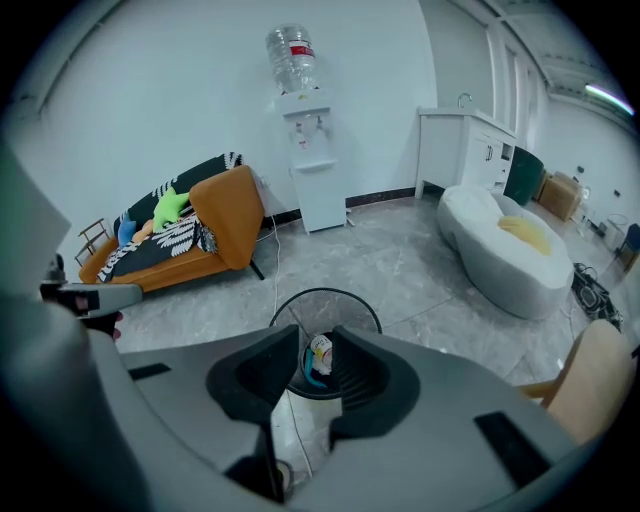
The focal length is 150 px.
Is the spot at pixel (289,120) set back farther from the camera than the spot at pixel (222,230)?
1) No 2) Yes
2) Yes

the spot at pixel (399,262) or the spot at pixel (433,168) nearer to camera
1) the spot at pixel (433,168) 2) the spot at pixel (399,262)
2) the spot at pixel (399,262)

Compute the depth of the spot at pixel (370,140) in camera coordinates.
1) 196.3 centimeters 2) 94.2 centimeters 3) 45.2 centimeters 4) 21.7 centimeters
2) 94.2 centimeters

